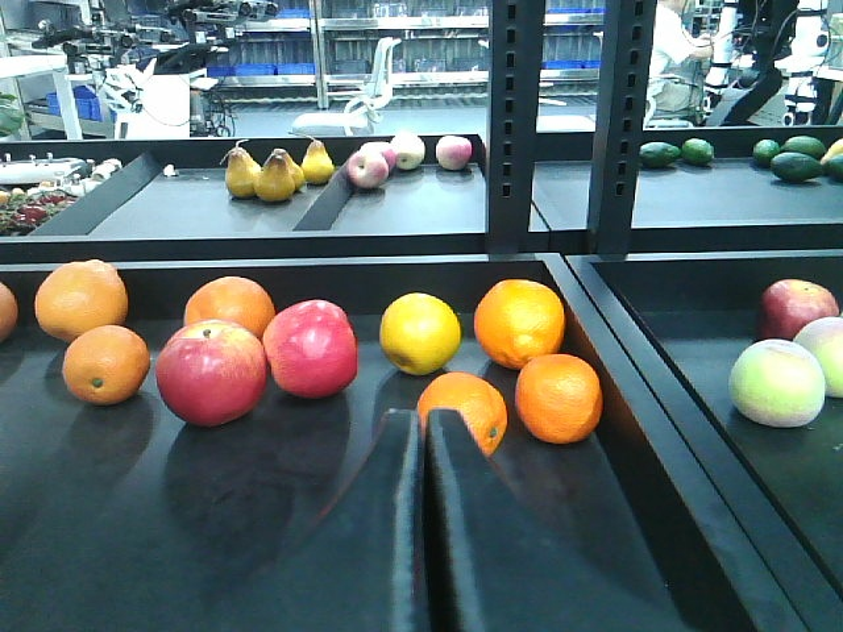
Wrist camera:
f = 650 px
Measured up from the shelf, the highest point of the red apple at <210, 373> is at eight centimetres.
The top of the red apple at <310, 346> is nine centimetres above the shelf.
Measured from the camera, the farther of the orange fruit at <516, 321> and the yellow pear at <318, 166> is the yellow pear.
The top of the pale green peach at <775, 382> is seven centimetres above the shelf.
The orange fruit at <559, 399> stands seven centimetres high.
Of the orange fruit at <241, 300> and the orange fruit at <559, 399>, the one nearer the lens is the orange fruit at <559, 399>.
